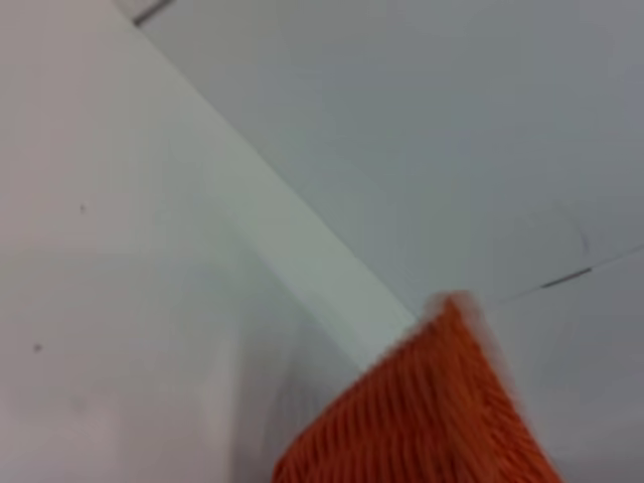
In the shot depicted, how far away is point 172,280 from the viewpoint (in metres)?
0.265

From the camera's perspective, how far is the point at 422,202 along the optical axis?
0.462m

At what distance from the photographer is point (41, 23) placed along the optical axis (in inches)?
10.35

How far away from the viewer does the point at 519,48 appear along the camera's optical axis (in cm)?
35.4

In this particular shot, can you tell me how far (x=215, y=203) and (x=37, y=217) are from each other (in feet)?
0.418

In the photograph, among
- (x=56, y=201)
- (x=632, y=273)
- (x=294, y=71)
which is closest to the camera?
(x=56, y=201)

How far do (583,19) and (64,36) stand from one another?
0.876ft

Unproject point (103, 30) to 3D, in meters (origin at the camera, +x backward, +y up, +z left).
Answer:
(-0.307, 0.106, 0.105)

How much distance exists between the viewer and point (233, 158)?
0.380 meters

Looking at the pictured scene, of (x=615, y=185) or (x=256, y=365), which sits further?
(x=615, y=185)

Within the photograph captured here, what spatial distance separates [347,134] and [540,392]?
453 mm

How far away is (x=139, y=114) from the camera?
0.992ft

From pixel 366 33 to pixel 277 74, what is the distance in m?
0.059

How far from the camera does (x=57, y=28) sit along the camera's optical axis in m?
0.272

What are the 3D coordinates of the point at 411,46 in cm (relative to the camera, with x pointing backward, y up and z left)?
(-35.2, 11.3, -5.5)

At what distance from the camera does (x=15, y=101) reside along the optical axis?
228 mm

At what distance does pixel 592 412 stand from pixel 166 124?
62.1 centimetres

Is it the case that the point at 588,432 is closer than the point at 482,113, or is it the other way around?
the point at 482,113

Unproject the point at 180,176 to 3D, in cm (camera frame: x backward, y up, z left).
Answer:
(-31.1, 3.4, 6.8)

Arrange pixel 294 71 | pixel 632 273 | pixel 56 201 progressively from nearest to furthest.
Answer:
pixel 56 201 < pixel 294 71 < pixel 632 273

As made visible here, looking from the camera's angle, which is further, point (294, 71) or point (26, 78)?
point (294, 71)

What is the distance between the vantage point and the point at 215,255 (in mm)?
307

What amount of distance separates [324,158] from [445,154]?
0.083m
